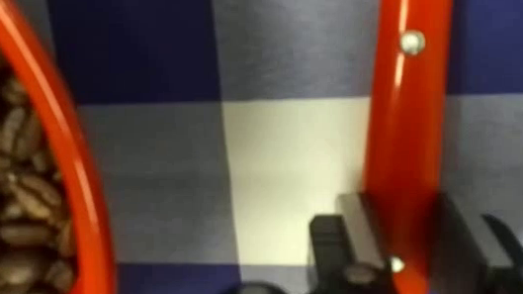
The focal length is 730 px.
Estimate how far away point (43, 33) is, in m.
0.176
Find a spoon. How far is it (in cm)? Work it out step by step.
Position in the image: (409, 93)
Opposite edges: (376, 53), (448, 60)
Apparent size = √((448 - 376)² + (60 - 53)²) = 72 px
Actual size ≈ 1.5 cm
Distance from the camera = focal length × actual size / apparent size = 730 × 1.5 / 72 = 15.2 cm
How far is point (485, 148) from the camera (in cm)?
16.7
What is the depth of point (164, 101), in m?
0.176
